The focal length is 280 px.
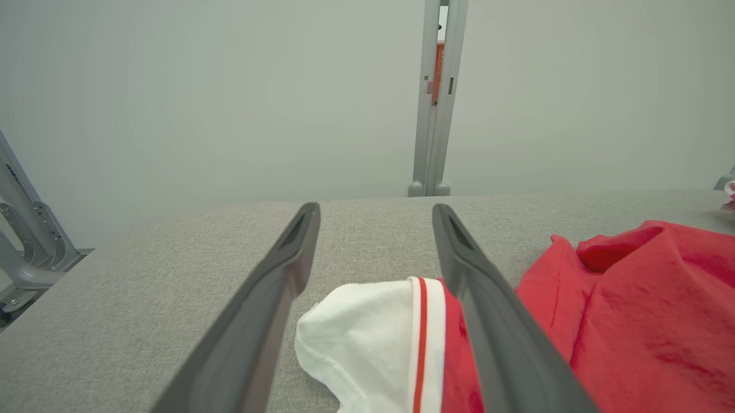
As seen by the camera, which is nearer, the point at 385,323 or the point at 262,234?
the point at 385,323

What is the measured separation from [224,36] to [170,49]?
0.119 metres

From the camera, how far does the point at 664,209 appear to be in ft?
1.294

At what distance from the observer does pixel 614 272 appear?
20.3 cm

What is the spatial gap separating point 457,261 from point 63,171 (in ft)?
3.272

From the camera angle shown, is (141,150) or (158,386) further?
(141,150)

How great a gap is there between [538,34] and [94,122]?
100.9cm

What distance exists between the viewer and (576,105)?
652mm

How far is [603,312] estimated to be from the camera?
0.188 metres

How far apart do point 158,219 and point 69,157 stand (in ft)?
1.720

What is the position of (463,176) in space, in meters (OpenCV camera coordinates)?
(0.250, -0.055, 0.741)

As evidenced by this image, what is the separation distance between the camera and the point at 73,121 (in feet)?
2.019

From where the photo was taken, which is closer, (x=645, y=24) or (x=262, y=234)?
(x=262, y=234)

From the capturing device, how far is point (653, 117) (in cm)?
67.4

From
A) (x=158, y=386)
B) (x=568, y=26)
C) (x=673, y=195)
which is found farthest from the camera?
(x=568, y=26)

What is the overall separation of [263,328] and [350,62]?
62.6 centimetres

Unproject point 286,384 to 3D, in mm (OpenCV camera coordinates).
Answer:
(-57, 131, 193)

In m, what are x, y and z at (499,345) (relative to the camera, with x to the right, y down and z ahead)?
(0.029, 0.033, 0.062)

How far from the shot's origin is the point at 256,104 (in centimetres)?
63.0

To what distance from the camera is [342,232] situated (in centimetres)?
34.4

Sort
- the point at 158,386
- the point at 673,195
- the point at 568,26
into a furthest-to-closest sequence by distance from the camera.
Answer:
the point at 568,26 > the point at 673,195 > the point at 158,386

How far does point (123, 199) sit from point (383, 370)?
87.1 centimetres

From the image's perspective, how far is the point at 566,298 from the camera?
0.199 m
